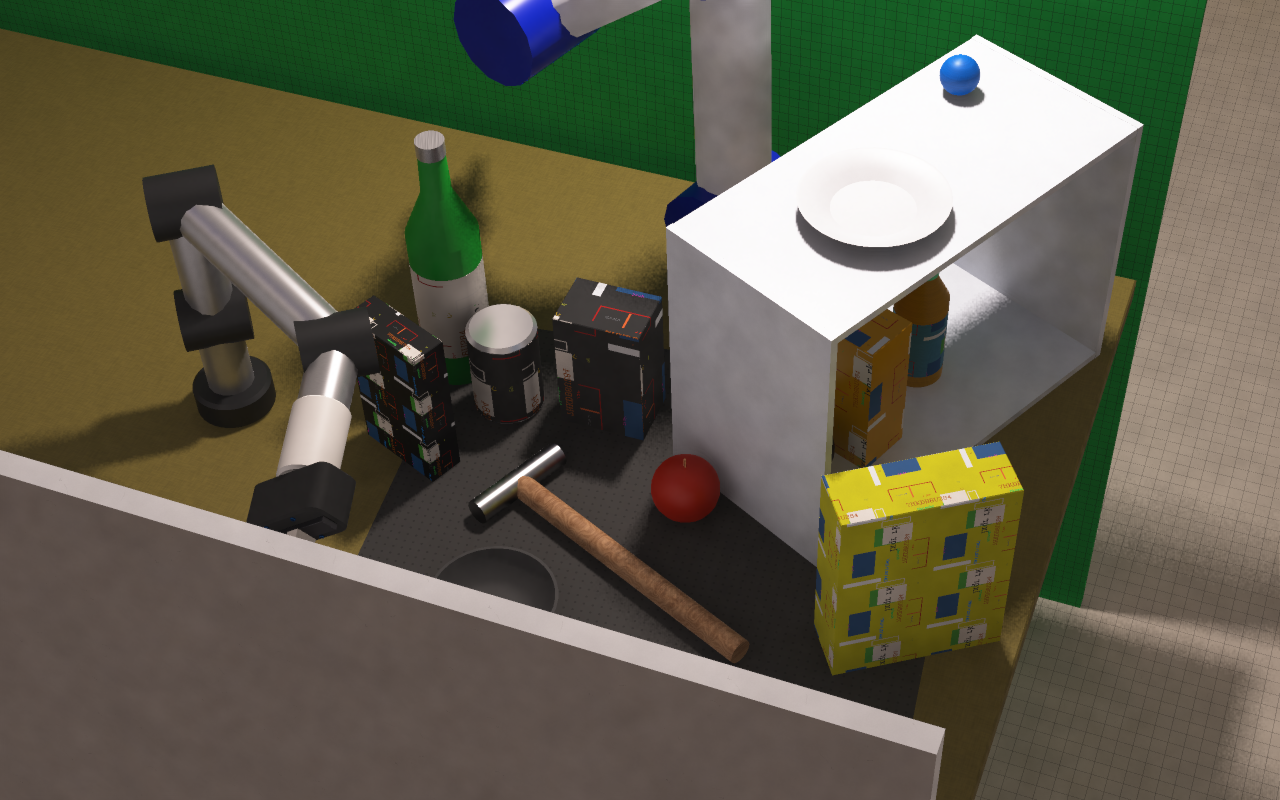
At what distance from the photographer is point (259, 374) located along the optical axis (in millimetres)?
2037

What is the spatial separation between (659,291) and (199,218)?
1.806 ft

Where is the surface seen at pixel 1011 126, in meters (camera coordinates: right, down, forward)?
(0.358, -0.263, 1.850)

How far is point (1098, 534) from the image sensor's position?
2.701 m

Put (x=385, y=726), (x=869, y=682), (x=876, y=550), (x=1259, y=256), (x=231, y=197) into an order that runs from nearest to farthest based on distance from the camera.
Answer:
1. (x=385, y=726)
2. (x=876, y=550)
3. (x=869, y=682)
4. (x=231, y=197)
5. (x=1259, y=256)

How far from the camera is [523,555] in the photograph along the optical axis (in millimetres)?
1858

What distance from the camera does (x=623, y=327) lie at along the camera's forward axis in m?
1.905

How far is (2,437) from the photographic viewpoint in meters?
2.033

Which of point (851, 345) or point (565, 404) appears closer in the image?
point (851, 345)

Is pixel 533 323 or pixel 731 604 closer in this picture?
pixel 731 604

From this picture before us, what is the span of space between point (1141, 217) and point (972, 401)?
1.030ft

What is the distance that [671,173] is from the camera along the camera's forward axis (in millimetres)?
2345

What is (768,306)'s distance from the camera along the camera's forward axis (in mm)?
1698

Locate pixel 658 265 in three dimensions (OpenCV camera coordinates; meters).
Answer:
(0.021, -0.153, 2.189)

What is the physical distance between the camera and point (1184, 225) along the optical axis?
3156 millimetres

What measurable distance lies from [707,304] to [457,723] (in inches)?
22.19

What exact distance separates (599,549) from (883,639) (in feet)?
0.964
